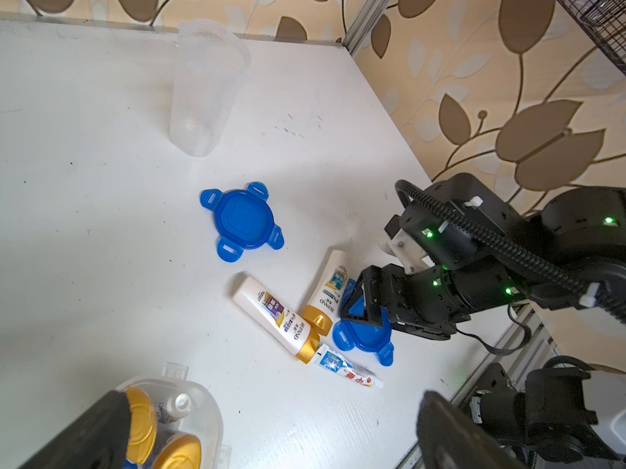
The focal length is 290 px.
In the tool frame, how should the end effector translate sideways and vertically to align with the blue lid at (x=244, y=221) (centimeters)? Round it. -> The gripper should go 4cm to the left and 7cm down.
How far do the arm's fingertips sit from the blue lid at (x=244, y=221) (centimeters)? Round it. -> Looks like 32cm.
